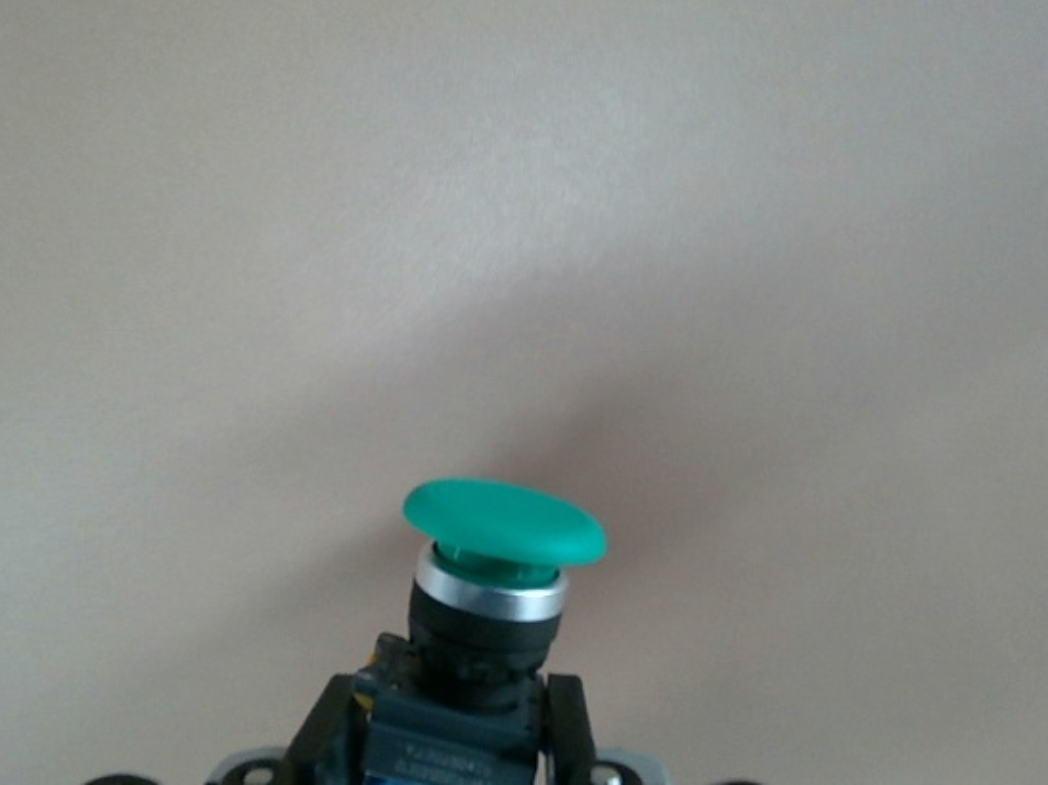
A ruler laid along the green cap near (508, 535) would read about 4 centimetres.
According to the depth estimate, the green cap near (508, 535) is 13 centimetres from the camera.
